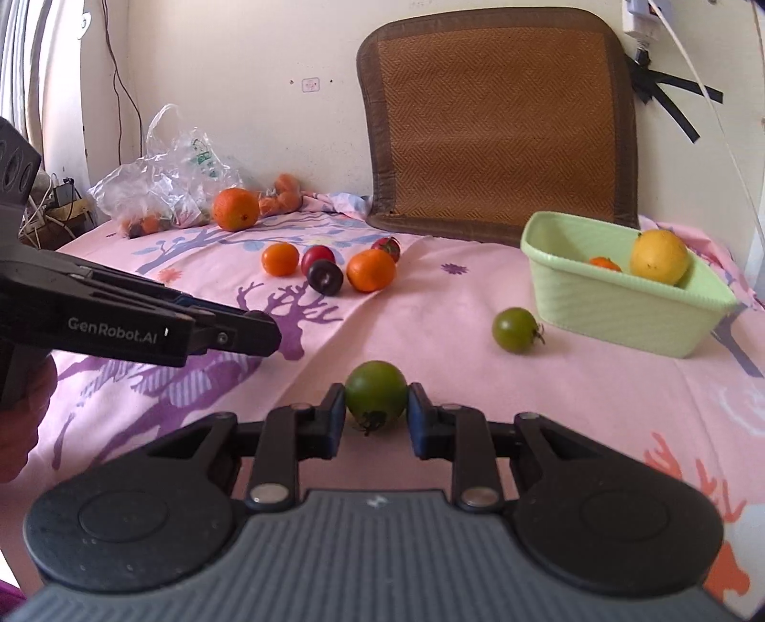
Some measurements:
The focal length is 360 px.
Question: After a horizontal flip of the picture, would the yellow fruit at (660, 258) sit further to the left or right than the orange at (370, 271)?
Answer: Left

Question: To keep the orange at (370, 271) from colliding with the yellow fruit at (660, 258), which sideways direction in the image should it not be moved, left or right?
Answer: Right

